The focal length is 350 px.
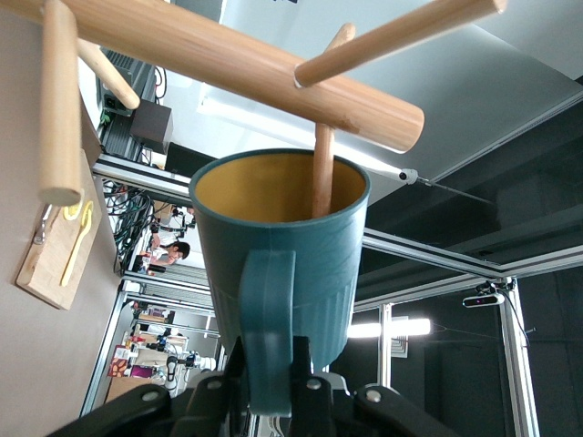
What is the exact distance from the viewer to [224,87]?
152 mm

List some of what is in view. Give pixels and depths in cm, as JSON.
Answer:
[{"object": "cup", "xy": [278, 264], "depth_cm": 11.9}]

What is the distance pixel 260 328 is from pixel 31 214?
0.523 meters

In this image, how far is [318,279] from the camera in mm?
132

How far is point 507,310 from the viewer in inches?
38.14

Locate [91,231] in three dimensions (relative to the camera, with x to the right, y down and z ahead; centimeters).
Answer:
(-46.8, 2.1, 81.0)

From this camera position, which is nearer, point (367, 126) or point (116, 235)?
point (367, 126)

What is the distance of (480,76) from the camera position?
2.755 metres

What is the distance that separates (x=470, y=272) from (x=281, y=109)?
1144 mm

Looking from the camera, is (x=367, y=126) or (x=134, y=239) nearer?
(x=367, y=126)

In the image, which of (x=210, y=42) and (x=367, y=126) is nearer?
(x=210, y=42)

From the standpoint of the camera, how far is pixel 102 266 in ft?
3.811

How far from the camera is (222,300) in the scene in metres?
0.146

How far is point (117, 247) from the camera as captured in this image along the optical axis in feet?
4.586

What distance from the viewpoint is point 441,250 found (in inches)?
43.60

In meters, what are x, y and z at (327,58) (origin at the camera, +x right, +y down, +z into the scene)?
(0.013, -0.065, 0.140)

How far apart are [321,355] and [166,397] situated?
2.70 inches

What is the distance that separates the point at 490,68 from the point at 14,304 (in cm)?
316.2
